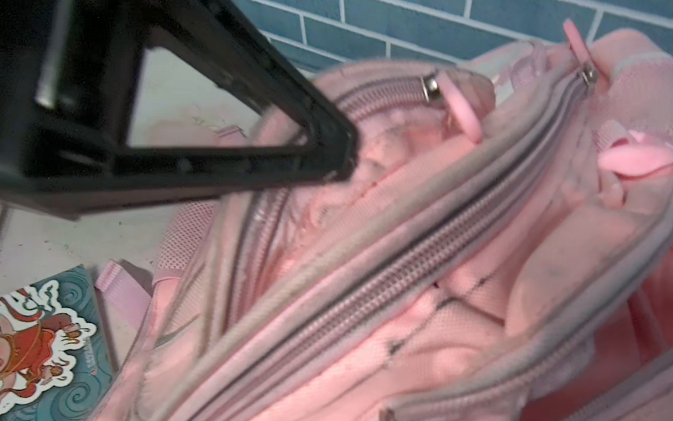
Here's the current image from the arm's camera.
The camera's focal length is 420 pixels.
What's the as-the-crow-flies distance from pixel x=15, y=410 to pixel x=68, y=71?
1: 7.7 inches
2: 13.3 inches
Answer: 2
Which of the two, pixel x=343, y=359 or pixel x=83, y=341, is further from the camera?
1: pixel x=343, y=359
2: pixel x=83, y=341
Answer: 2
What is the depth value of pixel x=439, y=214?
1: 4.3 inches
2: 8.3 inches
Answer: 1
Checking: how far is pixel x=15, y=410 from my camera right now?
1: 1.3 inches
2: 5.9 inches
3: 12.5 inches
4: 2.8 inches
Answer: 3
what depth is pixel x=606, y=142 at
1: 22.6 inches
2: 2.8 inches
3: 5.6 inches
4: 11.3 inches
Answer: 3
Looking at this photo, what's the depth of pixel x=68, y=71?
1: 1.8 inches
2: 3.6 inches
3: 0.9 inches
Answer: 2
